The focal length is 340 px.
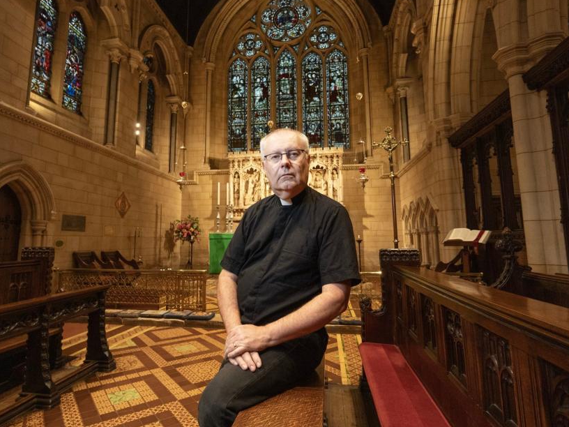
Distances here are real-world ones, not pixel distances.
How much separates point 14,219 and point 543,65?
8.64 meters

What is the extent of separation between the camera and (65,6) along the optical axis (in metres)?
7.47

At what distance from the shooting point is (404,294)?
265 cm

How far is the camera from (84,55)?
8427 mm

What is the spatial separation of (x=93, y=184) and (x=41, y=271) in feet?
14.0

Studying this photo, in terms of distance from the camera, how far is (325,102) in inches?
522

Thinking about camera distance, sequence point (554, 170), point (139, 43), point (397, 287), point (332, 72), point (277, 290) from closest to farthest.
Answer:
1. point (277, 290)
2. point (397, 287)
3. point (554, 170)
4. point (139, 43)
5. point (332, 72)

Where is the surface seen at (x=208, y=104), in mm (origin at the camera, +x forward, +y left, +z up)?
(13102, 3089, 4388)

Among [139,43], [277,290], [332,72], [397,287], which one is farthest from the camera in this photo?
[332,72]

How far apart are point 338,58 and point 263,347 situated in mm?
14141

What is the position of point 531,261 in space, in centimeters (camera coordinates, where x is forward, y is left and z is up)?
(446, -306, -58)

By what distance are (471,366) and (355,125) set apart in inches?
479

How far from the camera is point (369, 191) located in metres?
12.0

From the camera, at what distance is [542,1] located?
4.37 metres

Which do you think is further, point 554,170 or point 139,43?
point 139,43

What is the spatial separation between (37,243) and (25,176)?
4.21 ft

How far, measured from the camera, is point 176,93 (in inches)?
484

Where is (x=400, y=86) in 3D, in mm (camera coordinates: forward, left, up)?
(10969, -3711, 4124)

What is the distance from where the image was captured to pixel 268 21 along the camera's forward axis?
45.5ft

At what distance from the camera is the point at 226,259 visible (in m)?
1.63

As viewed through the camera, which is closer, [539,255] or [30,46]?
[539,255]

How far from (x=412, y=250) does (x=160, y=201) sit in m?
9.65

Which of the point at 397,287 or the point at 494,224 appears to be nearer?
the point at 397,287
